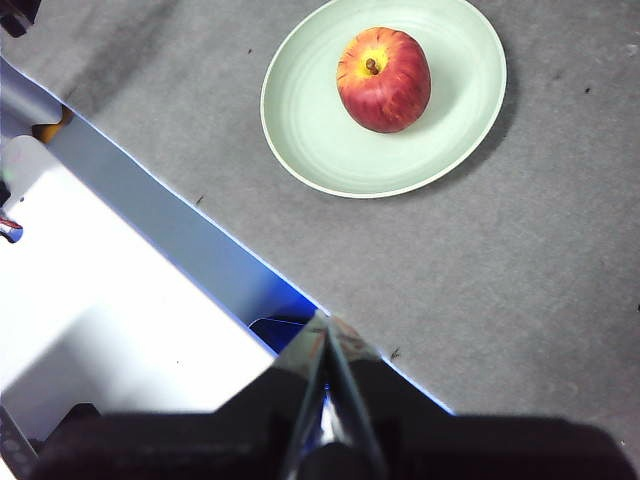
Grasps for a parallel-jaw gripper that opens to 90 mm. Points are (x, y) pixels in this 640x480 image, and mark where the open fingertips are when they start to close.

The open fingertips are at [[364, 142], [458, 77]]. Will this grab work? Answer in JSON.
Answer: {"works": false, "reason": "slips"}

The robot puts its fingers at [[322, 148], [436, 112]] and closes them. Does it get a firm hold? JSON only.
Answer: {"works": false, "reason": "slips"}

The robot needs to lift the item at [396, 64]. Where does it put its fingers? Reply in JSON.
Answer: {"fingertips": [[328, 100], [442, 68]]}

